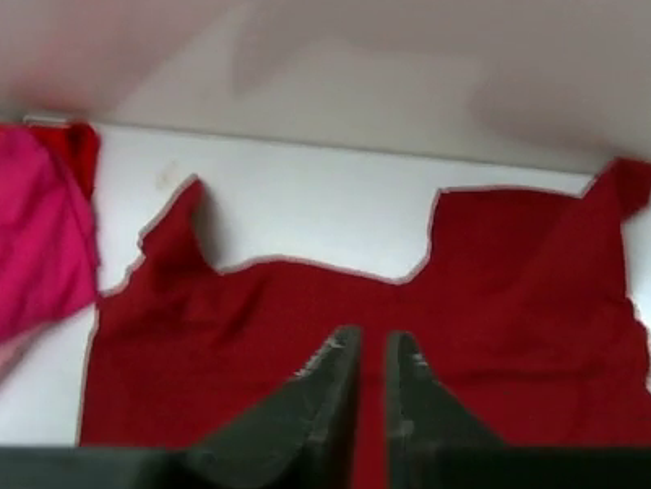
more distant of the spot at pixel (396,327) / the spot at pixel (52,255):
the spot at pixel (52,255)
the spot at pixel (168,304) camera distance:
24 inches
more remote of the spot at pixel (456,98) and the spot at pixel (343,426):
the spot at pixel (456,98)
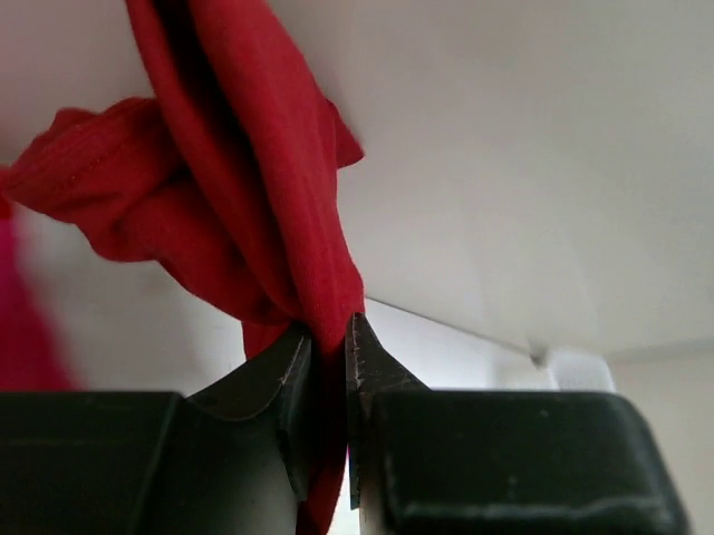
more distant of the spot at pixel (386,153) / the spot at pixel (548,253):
the spot at pixel (548,253)
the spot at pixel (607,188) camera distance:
14 inches
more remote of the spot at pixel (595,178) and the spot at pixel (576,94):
the spot at pixel (595,178)
